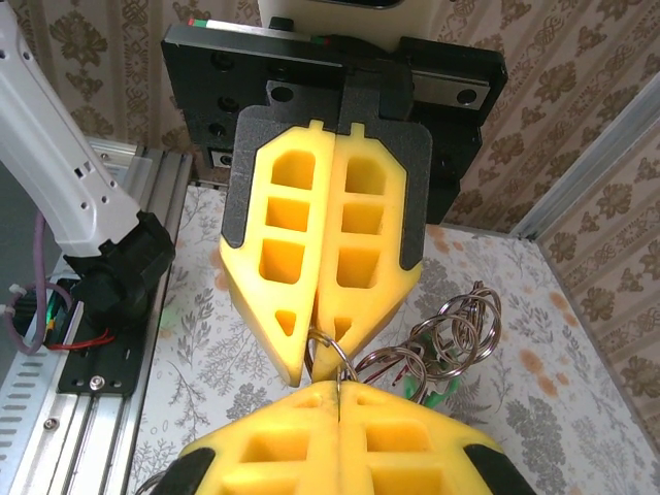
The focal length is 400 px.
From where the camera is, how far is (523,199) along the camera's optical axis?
2.817 feet

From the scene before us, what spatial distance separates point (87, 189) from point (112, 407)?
228 millimetres

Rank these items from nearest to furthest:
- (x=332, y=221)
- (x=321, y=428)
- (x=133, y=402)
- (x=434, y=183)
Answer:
(x=321, y=428), (x=332, y=221), (x=434, y=183), (x=133, y=402)

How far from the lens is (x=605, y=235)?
0.752 meters

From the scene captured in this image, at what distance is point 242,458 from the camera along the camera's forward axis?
0.063m

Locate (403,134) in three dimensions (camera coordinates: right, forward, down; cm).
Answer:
(1.9, 10.9, -3.0)

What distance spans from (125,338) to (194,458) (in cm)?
44.6

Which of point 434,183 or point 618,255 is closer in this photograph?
point 434,183

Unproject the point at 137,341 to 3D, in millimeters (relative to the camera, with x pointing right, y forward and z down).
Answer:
(-220, 451, 107)

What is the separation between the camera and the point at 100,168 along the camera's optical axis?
0.339 m

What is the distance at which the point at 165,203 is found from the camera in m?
0.603

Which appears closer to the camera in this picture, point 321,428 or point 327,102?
point 321,428

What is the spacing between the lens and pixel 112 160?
623 millimetres

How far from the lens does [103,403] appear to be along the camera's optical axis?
408mm

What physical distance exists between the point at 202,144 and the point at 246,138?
45 millimetres

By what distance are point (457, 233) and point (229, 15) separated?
53.9cm

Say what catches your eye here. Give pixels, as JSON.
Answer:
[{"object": "green tag", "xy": [434, 389]}]

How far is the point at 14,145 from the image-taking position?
11.29 inches
